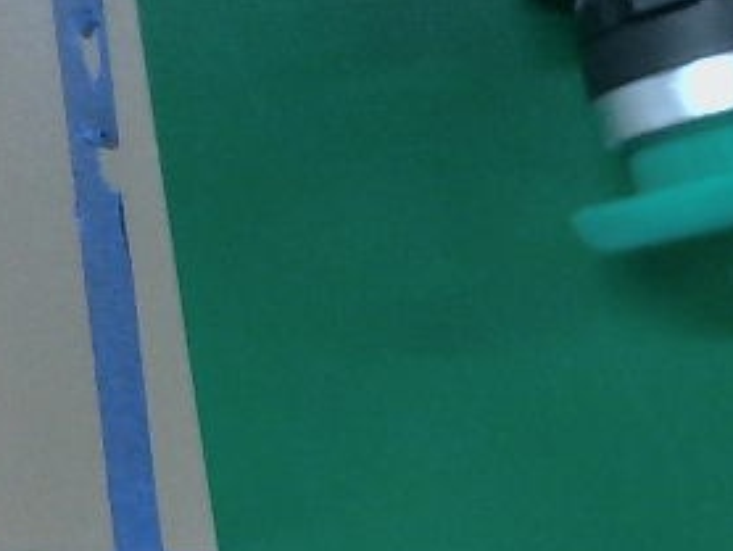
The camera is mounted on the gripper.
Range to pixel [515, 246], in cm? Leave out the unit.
15.9

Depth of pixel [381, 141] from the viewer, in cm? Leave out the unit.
16.0

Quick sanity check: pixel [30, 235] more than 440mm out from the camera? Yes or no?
no

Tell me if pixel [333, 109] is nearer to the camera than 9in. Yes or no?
yes

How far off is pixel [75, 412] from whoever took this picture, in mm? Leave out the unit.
249

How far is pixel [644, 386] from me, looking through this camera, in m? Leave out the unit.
0.157

